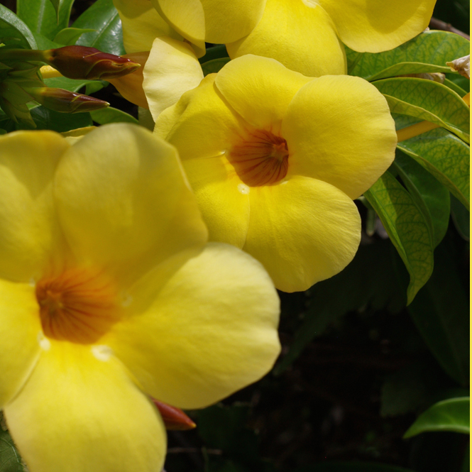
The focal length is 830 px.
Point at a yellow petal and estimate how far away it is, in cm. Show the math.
Location: (201, 328)
Endpoints: (138, 378), (267, 275)
Apparent span = √((267 - 138)² + (378 - 275)²) = 165 px
Actual span ≈ 4.3 cm
Depth = focal length × actual span / apparent span = 830 × 4.3 / 165 = 21.6 cm
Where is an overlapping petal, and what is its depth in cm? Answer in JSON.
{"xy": [87, 430], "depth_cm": 20.3}
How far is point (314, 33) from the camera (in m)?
0.279
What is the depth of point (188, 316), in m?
0.213
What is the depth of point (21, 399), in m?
0.204
